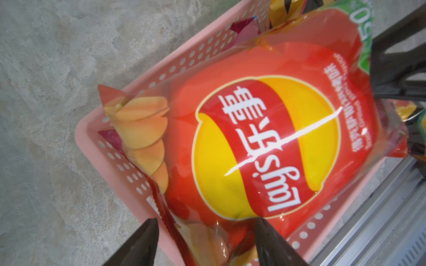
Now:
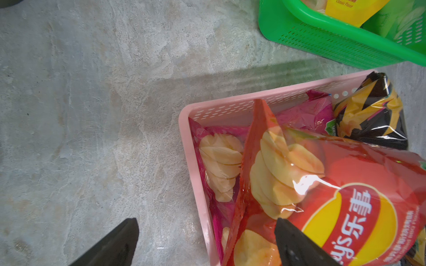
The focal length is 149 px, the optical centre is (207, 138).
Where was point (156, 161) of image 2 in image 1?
[104, 196]
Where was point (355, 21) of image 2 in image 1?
out of view
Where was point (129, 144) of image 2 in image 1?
[68, 190]
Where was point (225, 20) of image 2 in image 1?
[126, 14]
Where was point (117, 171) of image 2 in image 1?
[64, 223]
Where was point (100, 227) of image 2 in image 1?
out of view
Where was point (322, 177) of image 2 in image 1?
moved
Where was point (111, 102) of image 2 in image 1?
[32, 156]
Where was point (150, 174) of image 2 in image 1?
[101, 211]
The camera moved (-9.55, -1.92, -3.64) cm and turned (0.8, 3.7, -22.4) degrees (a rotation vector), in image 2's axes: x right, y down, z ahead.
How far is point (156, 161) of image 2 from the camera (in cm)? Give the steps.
Match in image 1: (104, 196)
Lens distortion: small, but non-square pixels can throw off triangulation
Estimated depth ≈ 23.2 cm
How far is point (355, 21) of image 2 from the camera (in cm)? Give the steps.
Match in image 1: out of view, so can't triangulate
Estimated depth ≈ 23.9 cm
